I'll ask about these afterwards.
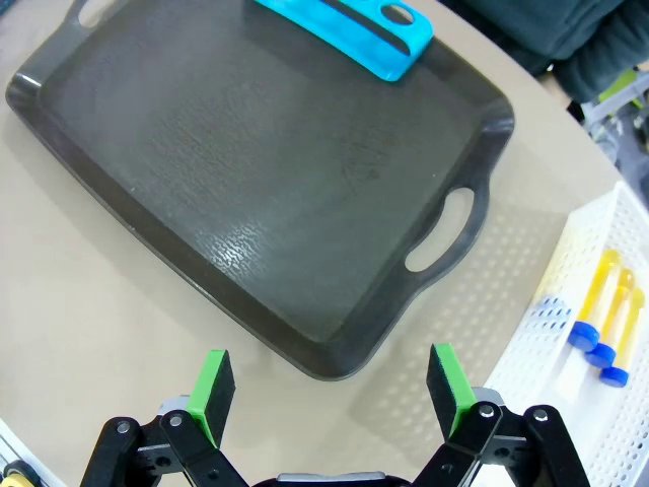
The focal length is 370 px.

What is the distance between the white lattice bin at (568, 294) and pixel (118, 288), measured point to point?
34.0 centimetres
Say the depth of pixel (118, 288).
24.1 centimetres
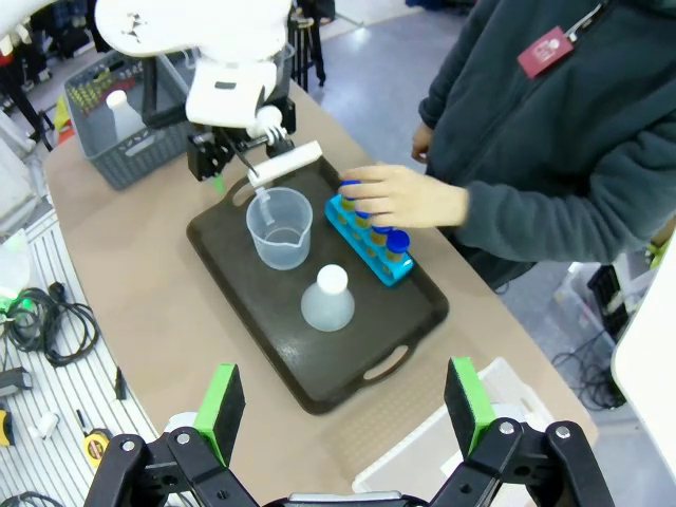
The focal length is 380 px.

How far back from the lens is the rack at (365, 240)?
60.2 centimetres
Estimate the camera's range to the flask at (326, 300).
51.3 centimetres
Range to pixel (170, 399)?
54.0 centimetres
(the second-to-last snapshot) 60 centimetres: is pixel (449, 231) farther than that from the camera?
No
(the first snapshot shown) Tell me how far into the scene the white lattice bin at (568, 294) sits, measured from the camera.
24.0 centimetres
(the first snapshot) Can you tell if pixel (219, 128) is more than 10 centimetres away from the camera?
Yes
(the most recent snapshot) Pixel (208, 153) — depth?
41.7 centimetres
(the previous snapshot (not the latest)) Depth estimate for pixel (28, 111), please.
22.7 centimetres
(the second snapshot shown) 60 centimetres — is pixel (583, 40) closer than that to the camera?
Yes
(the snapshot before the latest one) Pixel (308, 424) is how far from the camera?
24.8 centimetres
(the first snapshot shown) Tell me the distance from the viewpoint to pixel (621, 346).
26.9 centimetres
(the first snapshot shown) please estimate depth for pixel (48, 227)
23.6 centimetres
